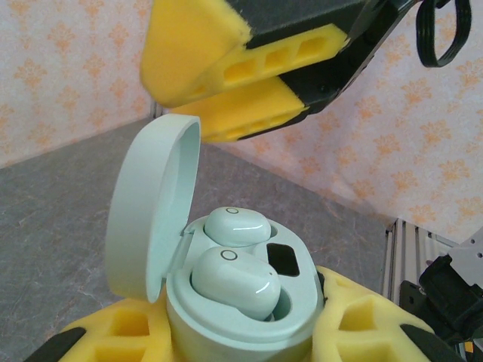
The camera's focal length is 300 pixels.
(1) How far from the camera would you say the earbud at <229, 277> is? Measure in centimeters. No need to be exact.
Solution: 7 centimeters
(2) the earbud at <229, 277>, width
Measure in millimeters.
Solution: 13 millimeters
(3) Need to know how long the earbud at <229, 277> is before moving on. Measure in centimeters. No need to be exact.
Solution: 2 centimeters
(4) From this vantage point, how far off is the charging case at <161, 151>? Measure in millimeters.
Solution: 55 millimeters
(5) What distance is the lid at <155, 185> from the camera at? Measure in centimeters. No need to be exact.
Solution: 5 centimeters
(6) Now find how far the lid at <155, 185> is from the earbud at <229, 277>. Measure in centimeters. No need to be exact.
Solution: 3 centimeters
